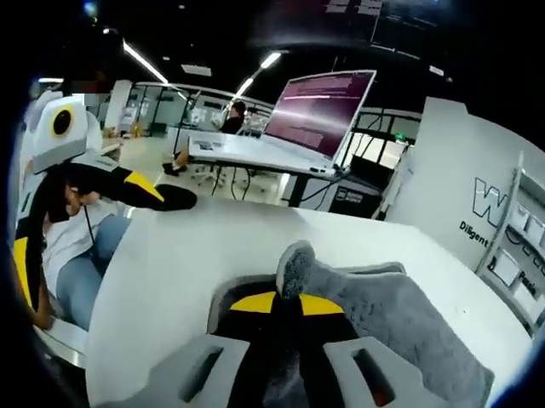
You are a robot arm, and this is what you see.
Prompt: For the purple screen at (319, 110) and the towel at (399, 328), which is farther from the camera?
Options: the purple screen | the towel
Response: the purple screen

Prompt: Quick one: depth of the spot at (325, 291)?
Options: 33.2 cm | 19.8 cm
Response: 19.8 cm

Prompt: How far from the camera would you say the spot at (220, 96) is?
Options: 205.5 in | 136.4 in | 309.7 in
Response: 205.5 in

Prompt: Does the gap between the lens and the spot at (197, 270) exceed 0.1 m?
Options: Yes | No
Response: Yes

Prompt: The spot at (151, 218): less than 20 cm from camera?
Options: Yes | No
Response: No

